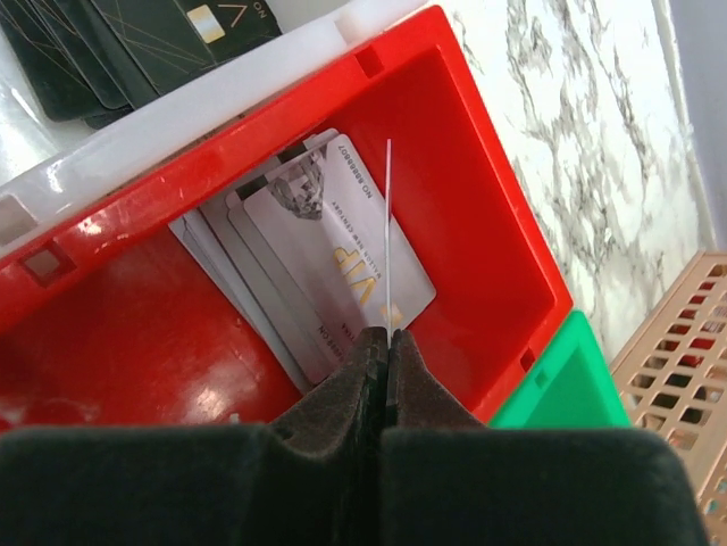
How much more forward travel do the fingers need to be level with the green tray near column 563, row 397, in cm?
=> 1.8 cm
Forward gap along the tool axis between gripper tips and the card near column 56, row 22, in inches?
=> 2.8 in
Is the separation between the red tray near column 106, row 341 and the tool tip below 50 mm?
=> no
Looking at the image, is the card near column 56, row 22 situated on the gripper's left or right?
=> left
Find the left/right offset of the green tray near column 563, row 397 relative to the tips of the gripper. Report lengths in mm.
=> 75 mm right
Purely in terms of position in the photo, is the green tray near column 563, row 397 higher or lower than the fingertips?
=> lower
